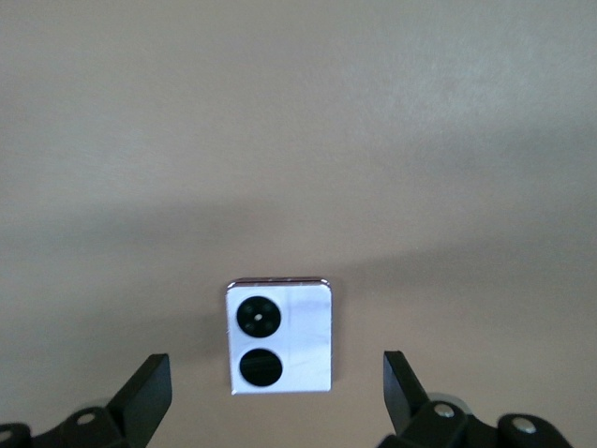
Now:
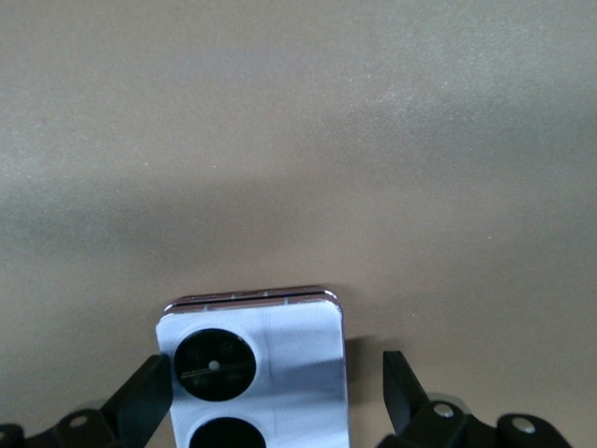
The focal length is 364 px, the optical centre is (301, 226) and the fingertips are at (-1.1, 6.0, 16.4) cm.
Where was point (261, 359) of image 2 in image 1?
[284, 315]
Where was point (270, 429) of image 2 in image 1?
[285, 357]
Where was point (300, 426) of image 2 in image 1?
[304, 357]
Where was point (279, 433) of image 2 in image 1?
[292, 360]
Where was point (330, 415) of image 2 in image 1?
[321, 351]
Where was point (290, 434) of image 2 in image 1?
[297, 361]
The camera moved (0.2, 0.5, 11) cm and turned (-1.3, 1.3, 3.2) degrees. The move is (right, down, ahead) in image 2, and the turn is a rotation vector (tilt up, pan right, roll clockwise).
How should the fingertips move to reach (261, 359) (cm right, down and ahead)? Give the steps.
Same point in image 1: (284, 315)
Lens distortion: small
Without the rotation = (284, 315) rotated by (1.3, -1.3, -3.2) degrees = (281, 307)
Shift in y = 307 - 359 = -52 px
Pixels from centre = 307 - 226 = 81 px
Depth = (focal length * move down - pixels from centre * move ahead) / shift = (364 * 0.5 - 81 * 11) / (-52) = (182 - 891) / (-52) = -709 / (-52) = 13.6 cm
Right of the camera = (x - centre x) * depth / focal length = (261 - 301) * 13.6 / 364 = -1.5 cm
Down from the camera = (y - centre y) * depth / focal length = (359 - 226) * 13.6 / 364 = 5.0 cm
Offset = (right, down, depth) - fingertips = (-1.5, 5.0, 13.6) - (-1.1, 6.0, 16.4) = (-0.4, -1.0, -2.8) cm
Between the fingers? maybe
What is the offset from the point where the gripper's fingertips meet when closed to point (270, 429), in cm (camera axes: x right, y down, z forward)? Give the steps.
Same point in image 1: (285, 357)
Lens distortion: small
Without the rotation = (285, 357) rotated by (1.3, -1.3, -3.2) degrees = (284, 349)
Shift in y = 349 - 429 = -80 px
Pixels from centre = 349 - 226 = 123 px
Depth = (focal length * move down - pixels from centre * move ahead) / shift = (364 * 0.5 - 123 * 11) / (-80) = (182 - 1353) / (-80) = -1171 / (-80) = 14.6 cm
Right of the camera = (x - centre x) * depth / focal length = (270 - 301) * 14.6 / 364 = -1.2 cm
Down from the camera = (y - centre y) * depth / focal length = (429 - 226) * 14.6 / 364 = 8.1 cm
Offset = (right, down, depth) - fingertips = (-1.2, 8.1, 14.6) - (-1.1, 6.0, 16.4) = (-0.1, 2.1, -1.8) cm
Between the fingers? no
